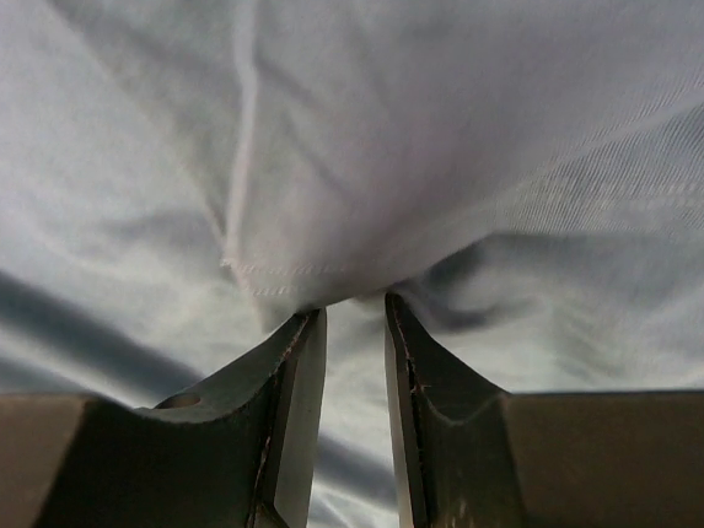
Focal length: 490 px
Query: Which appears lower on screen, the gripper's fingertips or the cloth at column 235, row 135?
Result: the gripper's fingertips
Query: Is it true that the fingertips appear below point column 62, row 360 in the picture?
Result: no
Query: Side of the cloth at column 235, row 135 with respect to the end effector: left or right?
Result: left
